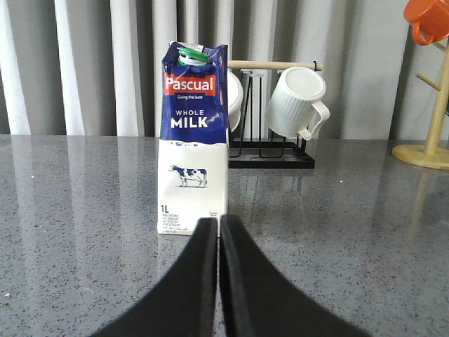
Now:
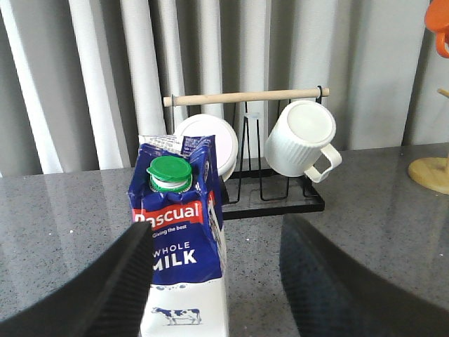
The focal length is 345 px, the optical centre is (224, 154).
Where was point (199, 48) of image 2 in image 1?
[215, 33]
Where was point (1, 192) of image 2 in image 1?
[30, 142]
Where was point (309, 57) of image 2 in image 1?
[308, 49]
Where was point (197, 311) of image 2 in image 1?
[204, 172]
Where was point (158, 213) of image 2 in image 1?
[183, 79]
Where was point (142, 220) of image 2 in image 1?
[171, 82]
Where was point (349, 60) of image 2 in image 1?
[343, 58]
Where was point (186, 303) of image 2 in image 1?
[197, 162]
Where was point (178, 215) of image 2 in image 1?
[197, 87]
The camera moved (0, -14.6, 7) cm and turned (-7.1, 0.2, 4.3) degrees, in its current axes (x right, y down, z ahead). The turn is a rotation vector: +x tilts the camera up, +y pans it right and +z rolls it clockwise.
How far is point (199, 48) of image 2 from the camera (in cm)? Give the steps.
In image 1: (215, 33)
Lens distortion: small
With the camera's turn undone = (215, 33) rotated by (7.1, -0.2, -4.3) degrees = (202, -16)
Parallax in y = -16 - 48 = -64 px
Pixels from centre = -16 - 154 = -170 px
Depth = (focal length × move down - pixels from centre × move ahead) / parallax = (345 × (-14.6) - (-170) × 7) / (-64) = (-5037 - (-1190)) / (-64) = -3847 / (-64) = 60.1 cm
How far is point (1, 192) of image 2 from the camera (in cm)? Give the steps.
In image 1: (30, 142)
Lens distortion: small
With the camera's turn undone = (30, 142) rotated by (7.1, -0.2, -4.3) degrees = (25, 114)
Parallax in y = 114 - 192 = -78 px
Pixels from centre = 114 - 154 = -40 px
Depth = (focal length × move down - pixels from centre × move ahead) / parallax = (345 × (-14.6) - (-40) × 7) / (-78) = (-5037 - (-280)) / (-78) = -4757 / (-78) = 61.0 cm
